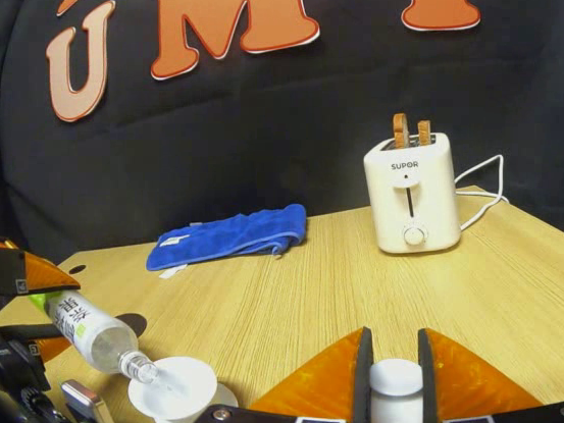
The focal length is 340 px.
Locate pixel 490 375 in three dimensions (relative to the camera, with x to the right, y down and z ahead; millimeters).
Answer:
(66, 68, 84)

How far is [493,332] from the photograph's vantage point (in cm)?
22.1

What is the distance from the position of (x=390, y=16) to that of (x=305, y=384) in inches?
25.46

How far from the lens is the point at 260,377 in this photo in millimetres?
269

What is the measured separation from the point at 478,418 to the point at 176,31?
30.32 inches

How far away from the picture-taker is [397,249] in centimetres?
42.9

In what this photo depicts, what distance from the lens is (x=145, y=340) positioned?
371 mm

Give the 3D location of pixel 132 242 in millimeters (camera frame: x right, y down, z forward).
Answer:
(-411, 96, 815)

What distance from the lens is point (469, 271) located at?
0.329 m

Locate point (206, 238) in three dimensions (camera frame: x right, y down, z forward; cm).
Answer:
(-15.8, 6.2, 66.3)

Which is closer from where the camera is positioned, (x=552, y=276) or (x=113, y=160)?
(x=552, y=276)

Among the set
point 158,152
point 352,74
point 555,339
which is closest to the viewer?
point 555,339

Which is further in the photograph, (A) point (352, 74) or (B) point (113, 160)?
(B) point (113, 160)

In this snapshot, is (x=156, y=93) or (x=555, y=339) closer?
(x=555, y=339)

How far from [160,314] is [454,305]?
1.271ft

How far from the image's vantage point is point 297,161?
0.661m

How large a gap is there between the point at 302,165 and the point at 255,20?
0.351 m

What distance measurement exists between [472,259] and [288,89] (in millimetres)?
478

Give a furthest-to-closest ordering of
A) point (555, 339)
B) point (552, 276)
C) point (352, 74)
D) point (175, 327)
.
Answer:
point (352, 74) > point (175, 327) > point (552, 276) > point (555, 339)

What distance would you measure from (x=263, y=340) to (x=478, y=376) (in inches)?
10.82

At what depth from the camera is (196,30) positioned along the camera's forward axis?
57.4 cm

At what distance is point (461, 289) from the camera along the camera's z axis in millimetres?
303

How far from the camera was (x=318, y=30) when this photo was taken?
0.532 m
